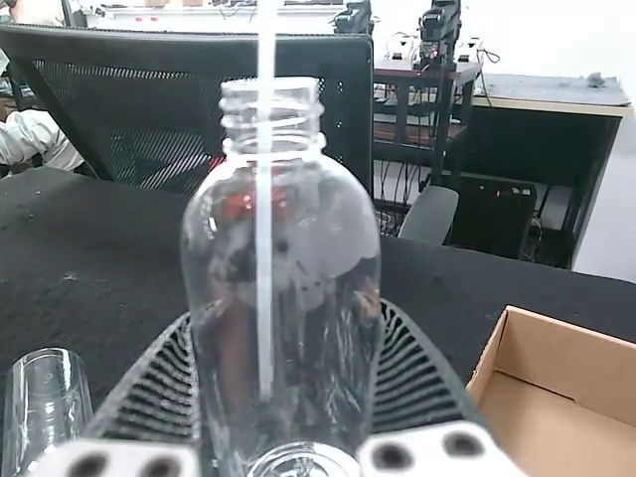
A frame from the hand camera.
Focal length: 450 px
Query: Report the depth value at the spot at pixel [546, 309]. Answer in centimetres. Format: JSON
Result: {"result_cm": 34.1}
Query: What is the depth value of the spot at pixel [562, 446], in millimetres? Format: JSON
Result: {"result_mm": 239}
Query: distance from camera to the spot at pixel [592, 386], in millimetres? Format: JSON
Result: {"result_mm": 253}
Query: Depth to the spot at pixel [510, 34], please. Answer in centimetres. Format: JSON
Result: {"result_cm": 153.2}
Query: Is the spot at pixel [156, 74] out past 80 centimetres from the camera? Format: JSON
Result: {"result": false}
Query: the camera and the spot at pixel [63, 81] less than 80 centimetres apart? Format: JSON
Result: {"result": true}
